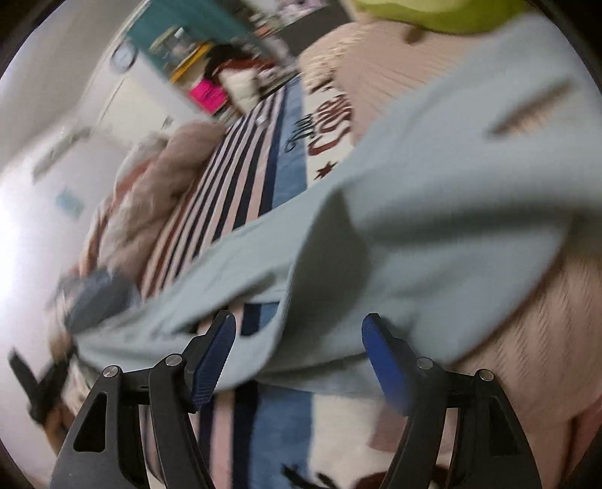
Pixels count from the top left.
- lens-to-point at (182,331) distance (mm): 316
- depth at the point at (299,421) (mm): 156
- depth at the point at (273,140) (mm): 524
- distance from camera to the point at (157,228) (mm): 756
